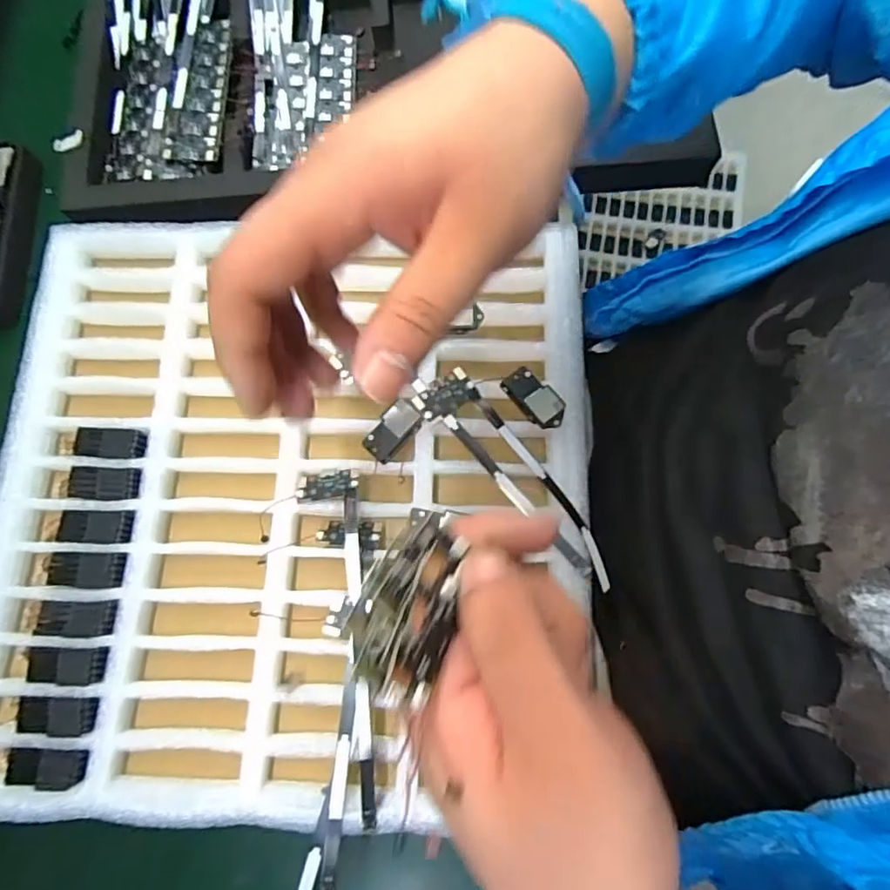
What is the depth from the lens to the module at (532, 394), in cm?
33.7
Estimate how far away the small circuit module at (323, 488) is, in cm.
33.5
